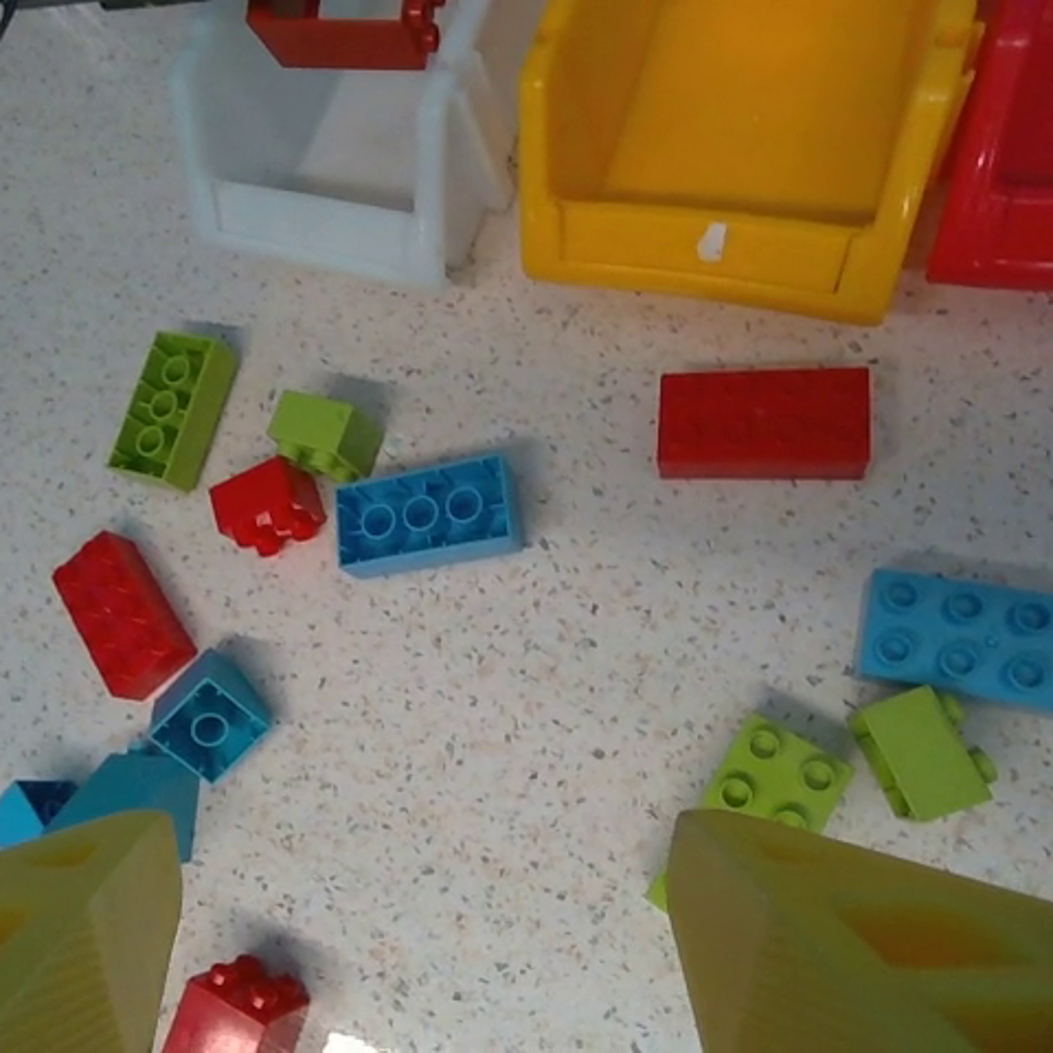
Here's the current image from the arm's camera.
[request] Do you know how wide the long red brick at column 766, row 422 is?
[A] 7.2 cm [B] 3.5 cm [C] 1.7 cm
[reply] [B]
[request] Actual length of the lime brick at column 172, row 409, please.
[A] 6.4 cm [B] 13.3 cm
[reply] [A]
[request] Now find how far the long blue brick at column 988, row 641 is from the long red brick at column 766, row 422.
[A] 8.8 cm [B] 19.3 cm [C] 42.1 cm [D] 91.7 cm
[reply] [A]
